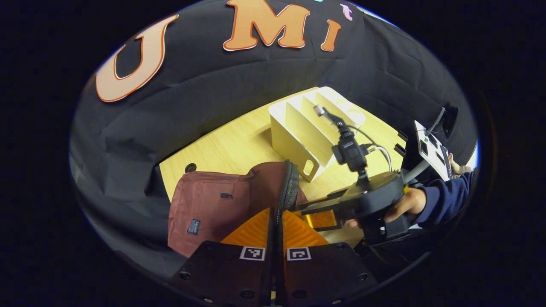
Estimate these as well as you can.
Depth of the surface at column 344, row 72 minus depth of the surface at column 240, row 185? Use meters. Answer: 0.508
Work out how far the surface at column 319, row 70 is from the camera's viewpoint. Use meters. Answer: 0.696
Work out whether the surface at column 170, row 86 or the surface at column 248, row 66 is the more distant one. Answer: surface at column 248, row 66
Looking at this photo, what's the depth of the surface at column 242, row 242? Use meters. Answer: 0.075
how far away is the surface at column 303, row 95 from the camera in this shot
Use meters. Answer: 0.472
How far is the surface at column 319, row 70 to the surface at column 242, row 242? Use meters. Answer: 0.995
